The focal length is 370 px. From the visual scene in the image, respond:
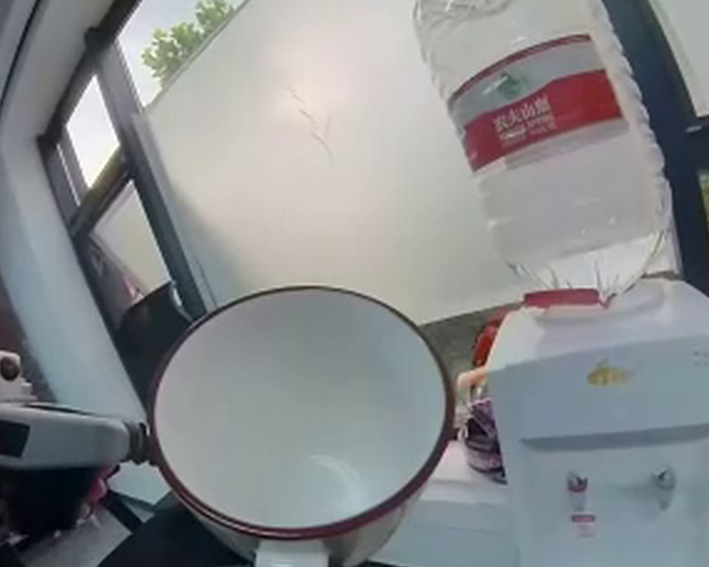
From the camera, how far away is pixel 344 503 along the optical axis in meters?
0.079

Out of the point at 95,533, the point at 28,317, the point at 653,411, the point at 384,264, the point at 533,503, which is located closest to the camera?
the point at 653,411

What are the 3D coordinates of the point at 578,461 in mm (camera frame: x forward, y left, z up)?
(427, -303, -217)

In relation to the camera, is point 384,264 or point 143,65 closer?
point 384,264

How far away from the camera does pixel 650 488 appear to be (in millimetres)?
381

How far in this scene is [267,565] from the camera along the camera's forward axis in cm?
7.1

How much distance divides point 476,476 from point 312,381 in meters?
0.985

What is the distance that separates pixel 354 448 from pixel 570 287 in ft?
1.474

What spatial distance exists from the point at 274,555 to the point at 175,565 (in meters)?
1.002

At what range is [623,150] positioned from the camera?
38.2 centimetres

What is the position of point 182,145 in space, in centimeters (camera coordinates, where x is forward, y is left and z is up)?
(156.4, 72.4, 63.1)

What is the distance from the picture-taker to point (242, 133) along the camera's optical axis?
1.395m

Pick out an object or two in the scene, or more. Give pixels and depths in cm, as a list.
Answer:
- cup [304,421]: 9.5 cm

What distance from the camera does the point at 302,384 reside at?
0.103 metres

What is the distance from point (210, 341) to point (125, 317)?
1.276m

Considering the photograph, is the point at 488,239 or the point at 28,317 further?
the point at 28,317

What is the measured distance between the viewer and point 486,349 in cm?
97.2

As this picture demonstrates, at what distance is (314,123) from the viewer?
1247 millimetres
